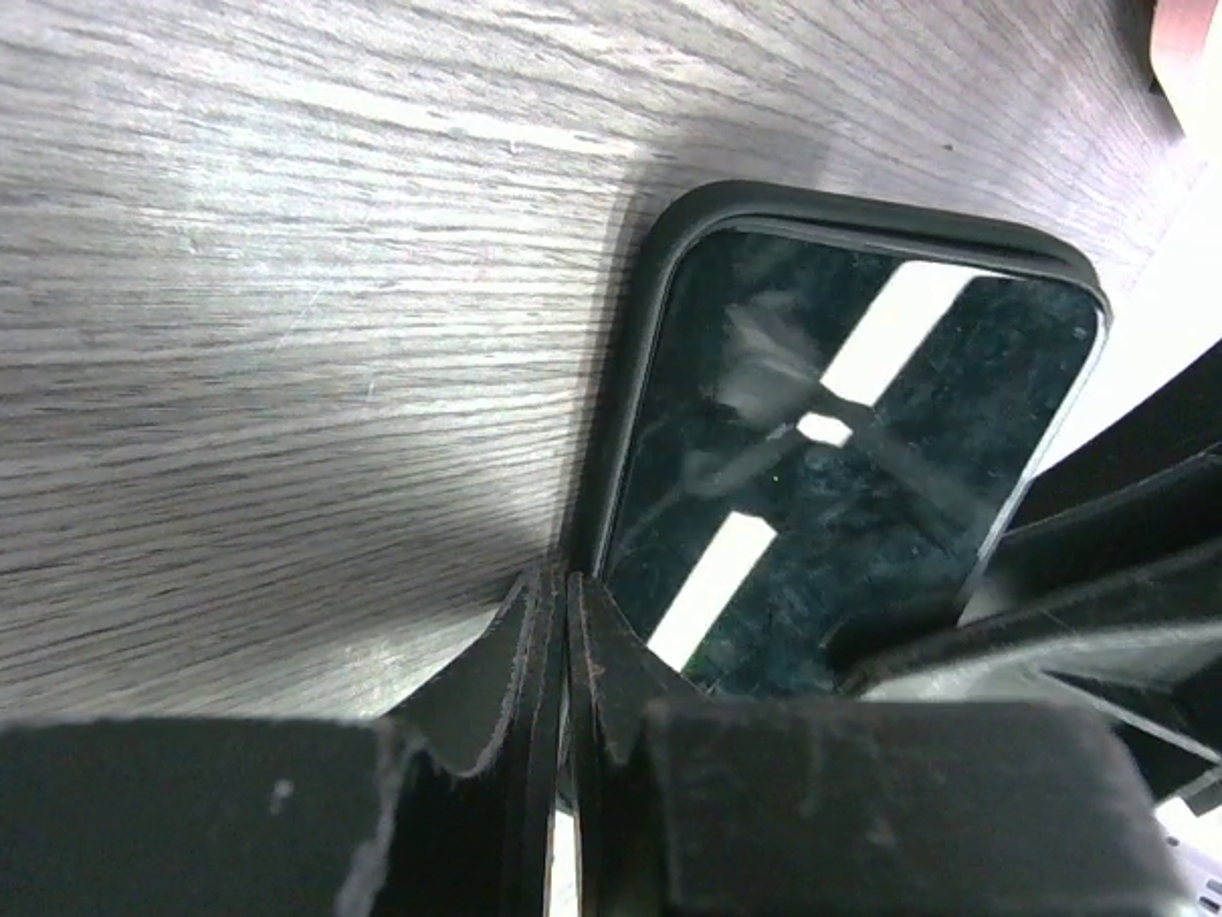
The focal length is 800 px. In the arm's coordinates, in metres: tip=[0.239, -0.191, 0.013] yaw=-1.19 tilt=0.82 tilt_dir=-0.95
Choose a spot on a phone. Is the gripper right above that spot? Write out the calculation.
Phone: pixel (847, 374)
Where the gripper would land: (542, 573)
Error right in the picture ~ 0.042 m
Error up in the picture ~ 0.039 m
Picture right, in the arm's axes = (cos(yaw), sin(yaw)) = (cos(-1.19), sin(-1.19)) = (0.372, -0.928)
Picture up, in the arm's axes = (-sin(yaw), cos(yaw)) = (0.928, 0.372)
Move = error right * picture right + error up * picture up = 0.042 * (0.372, -0.928) + 0.039 * (0.928, 0.372) = (0.052, -0.024) m
Goal = tip + move = (0.239, -0.191) + (0.052, -0.024) = (0.291, -0.215) m
Distance to move = sqrt(0.052**2 + (-0.024)**2) = 0.057 m
Lined up (within 0.02 m)? 0.057 >= 0.02, so no
